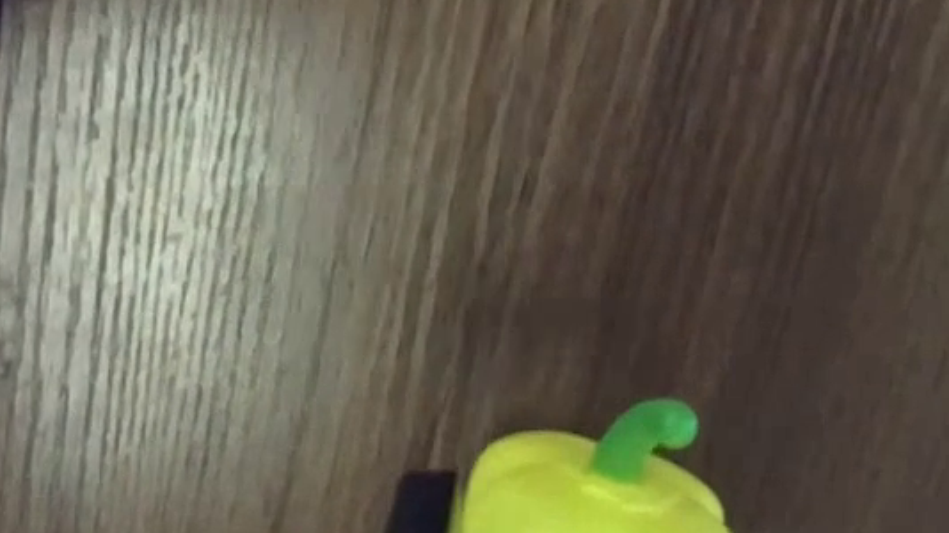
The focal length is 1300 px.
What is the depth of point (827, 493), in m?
0.236
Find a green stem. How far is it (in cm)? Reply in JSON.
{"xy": [651, 429], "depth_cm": 19.7}
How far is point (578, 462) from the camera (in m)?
0.206
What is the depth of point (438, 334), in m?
0.224
